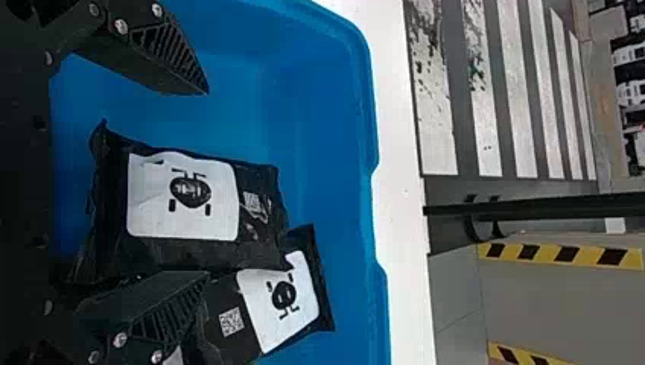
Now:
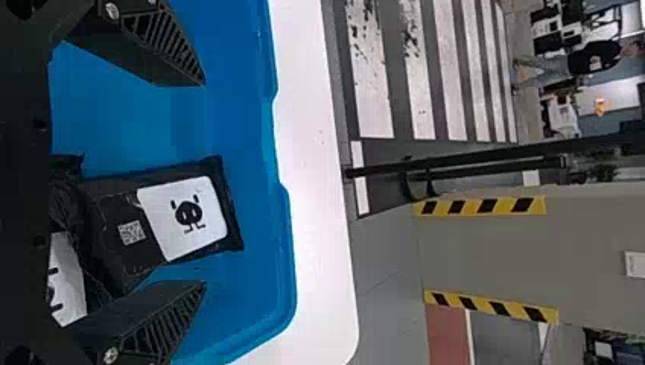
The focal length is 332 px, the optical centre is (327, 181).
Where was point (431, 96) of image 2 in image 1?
[498, 131]
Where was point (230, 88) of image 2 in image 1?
[327, 157]
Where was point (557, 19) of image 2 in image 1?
[643, 45]
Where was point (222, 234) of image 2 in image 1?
[315, 315]
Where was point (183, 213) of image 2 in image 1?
[278, 296]
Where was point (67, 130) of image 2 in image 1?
hidden
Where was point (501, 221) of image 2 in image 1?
[583, 272]
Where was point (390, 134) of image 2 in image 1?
[454, 171]
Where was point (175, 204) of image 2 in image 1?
[271, 286]
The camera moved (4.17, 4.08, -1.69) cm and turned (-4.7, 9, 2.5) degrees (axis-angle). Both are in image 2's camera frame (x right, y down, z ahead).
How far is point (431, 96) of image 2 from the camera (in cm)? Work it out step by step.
Same point in image 1: (498, 131)
Lens distortion: small
Without the rotation = (498, 131) rotated by (4.7, -9, -2.5) degrees = (436, 101)
Shift in x = 436 − 431 = 5 px, too small to triangulate
Depth ≈ 274.3 cm
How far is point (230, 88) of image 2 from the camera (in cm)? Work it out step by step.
Same point in image 1: (327, 157)
Lens distortion: small
Without the rotation = (327, 157) rotated by (4.7, -9, -2.5) degrees = (272, 130)
Shift in x = 272 − 230 = 42 px
Pixels from centre = 272 − 327 = -55 px
Depth = (focal length × move right − pixels from centre × move ahead) ÷ shift = (332 × 4.17 − (-55) × (-1.69)) ÷ 42 = (1384.44 − 92.95) ÷ 42 = 1291.49 ÷ 42 = 30.7 cm
